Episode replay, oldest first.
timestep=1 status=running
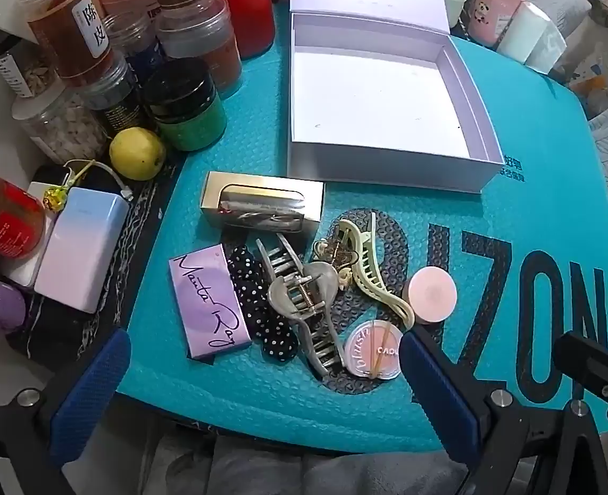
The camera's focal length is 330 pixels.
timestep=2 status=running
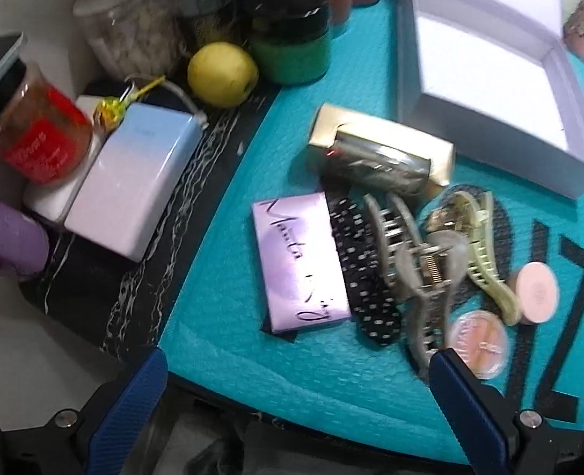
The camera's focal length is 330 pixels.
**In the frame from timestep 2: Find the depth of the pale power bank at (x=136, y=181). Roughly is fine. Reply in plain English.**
Its depth is about 23cm.

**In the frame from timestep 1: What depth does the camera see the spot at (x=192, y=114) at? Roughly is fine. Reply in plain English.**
Roughly 28cm.

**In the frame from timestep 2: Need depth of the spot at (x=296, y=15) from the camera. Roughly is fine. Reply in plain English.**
I'd say 21cm.

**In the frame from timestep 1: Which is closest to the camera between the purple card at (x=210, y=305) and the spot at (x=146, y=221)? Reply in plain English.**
The purple card at (x=210, y=305) is closer to the camera.

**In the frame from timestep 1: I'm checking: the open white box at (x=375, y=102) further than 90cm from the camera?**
no

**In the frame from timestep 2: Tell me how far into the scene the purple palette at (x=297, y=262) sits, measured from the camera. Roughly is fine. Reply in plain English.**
I'd estimate 22cm.

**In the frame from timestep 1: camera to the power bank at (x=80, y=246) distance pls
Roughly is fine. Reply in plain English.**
It's roughly 26cm from the lens.

